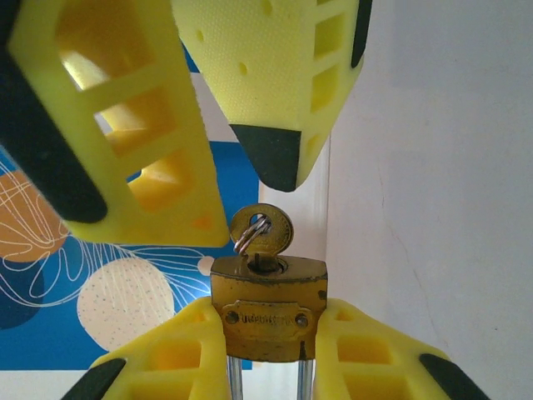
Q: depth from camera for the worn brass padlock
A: The scene depth at the worn brass padlock is 7.7cm.
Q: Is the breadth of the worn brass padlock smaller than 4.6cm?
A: yes
